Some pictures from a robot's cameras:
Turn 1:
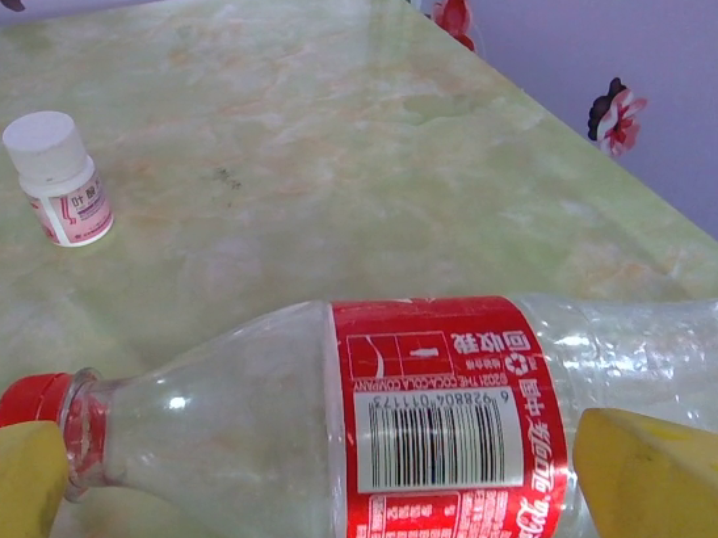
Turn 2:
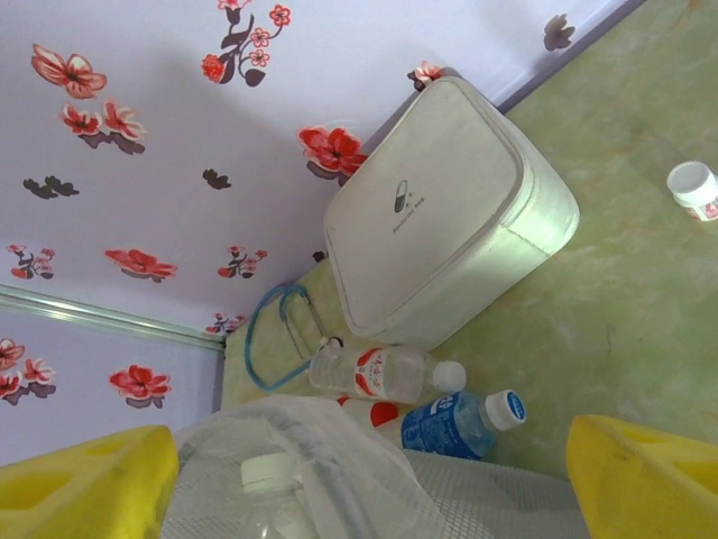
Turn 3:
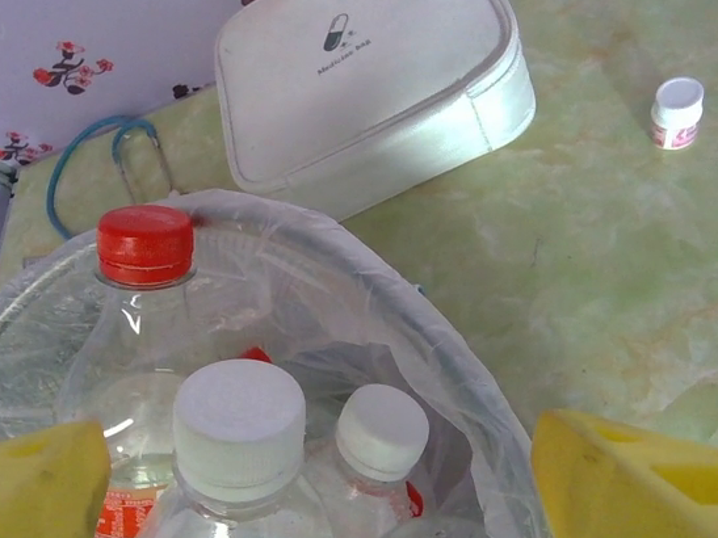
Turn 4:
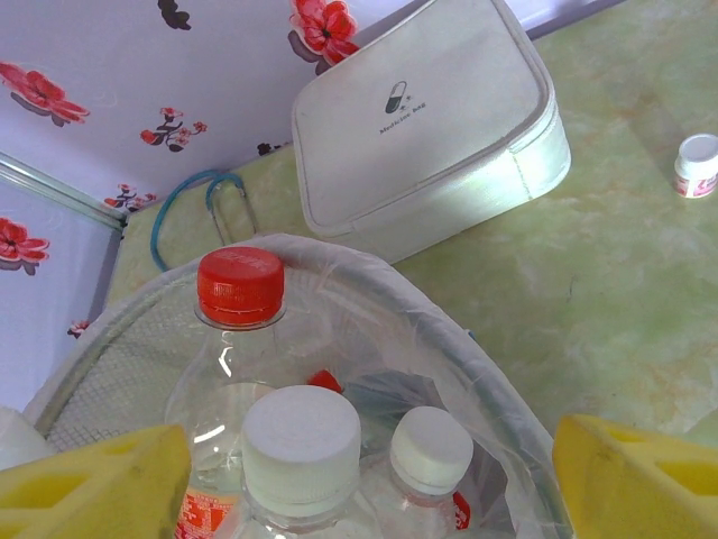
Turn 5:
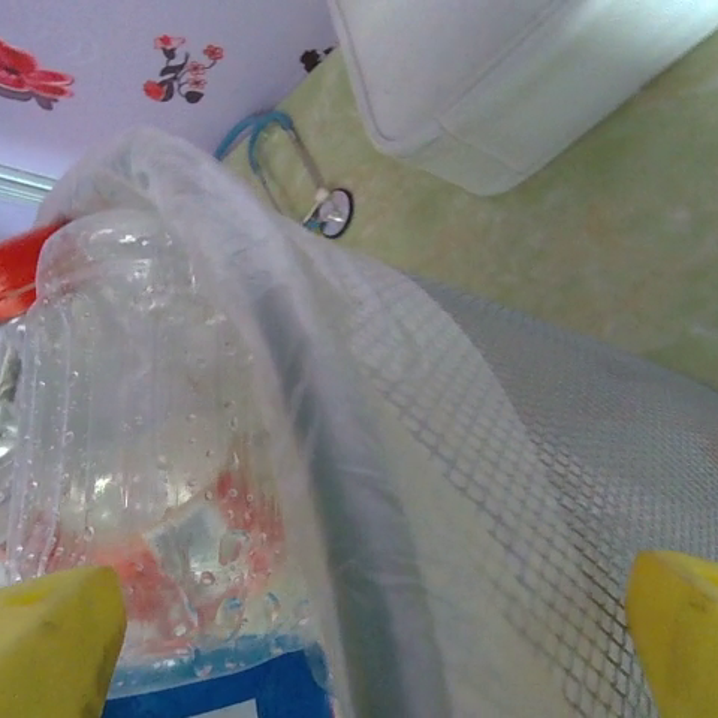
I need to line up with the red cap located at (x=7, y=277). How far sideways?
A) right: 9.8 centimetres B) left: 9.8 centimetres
B) left: 9.8 centimetres
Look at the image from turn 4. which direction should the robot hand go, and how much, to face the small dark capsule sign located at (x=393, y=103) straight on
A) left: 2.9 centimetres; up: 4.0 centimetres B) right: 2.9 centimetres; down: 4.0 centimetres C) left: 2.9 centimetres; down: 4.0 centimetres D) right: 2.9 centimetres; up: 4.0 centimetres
D) right: 2.9 centimetres; up: 4.0 centimetres
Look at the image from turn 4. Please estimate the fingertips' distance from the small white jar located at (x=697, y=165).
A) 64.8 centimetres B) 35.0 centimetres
B) 35.0 centimetres
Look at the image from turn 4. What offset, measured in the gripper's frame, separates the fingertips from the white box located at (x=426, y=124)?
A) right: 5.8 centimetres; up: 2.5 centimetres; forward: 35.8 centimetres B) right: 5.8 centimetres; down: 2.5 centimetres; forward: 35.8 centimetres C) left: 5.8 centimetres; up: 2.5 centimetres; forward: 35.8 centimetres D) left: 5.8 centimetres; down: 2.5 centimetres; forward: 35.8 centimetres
A) right: 5.8 centimetres; up: 2.5 centimetres; forward: 35.8 centimetres
